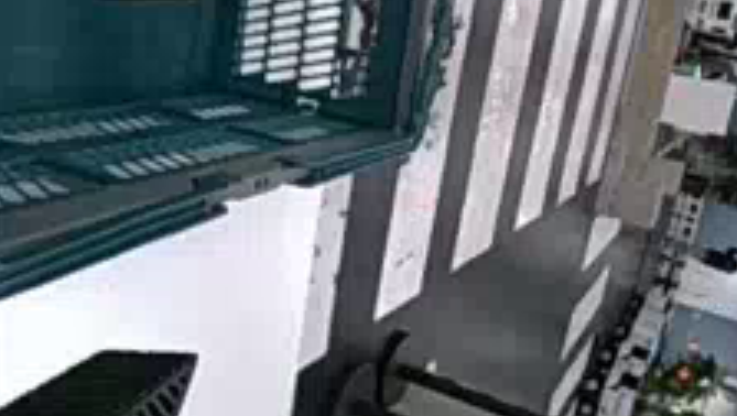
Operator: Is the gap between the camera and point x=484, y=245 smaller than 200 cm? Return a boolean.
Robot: false
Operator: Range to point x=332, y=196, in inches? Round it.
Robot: Somewhere near 87 in.
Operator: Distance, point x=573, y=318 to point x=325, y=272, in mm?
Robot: Roughly 5353 mm.
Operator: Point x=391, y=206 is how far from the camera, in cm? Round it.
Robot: About 261 cm from the camera.
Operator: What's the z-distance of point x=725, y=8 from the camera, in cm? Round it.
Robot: It's about 796 cm away.
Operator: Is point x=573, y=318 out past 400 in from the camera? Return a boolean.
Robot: false
